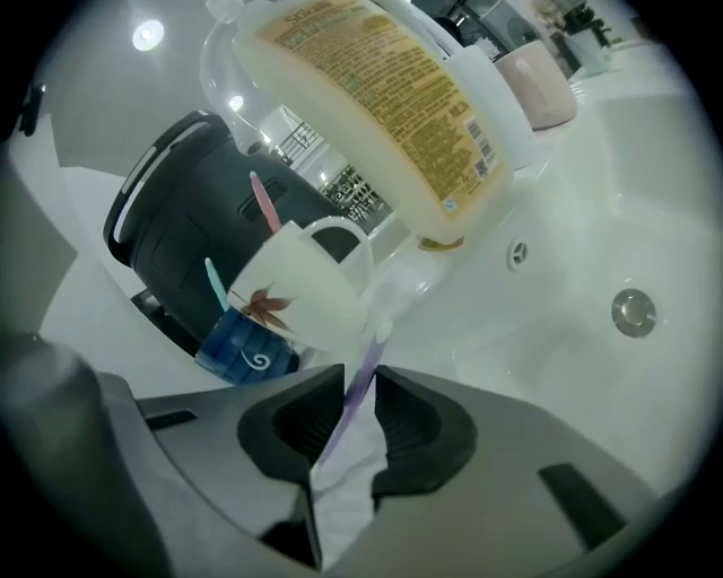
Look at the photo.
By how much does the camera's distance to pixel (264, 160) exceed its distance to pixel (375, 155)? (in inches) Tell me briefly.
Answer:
Around 9.9 inches, I think.
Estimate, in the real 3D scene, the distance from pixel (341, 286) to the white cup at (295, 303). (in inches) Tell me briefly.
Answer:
Approximately 1.3 inches.
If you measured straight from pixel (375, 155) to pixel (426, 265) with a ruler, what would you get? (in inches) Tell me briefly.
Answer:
Best guess: 3.5 inches.
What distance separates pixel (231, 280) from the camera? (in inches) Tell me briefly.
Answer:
The depth is 13.2 inches.
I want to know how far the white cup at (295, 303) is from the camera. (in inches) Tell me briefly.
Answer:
Estimated at 3.9 inches.
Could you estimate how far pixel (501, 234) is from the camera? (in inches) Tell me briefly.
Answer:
4.0 inches from the camera.
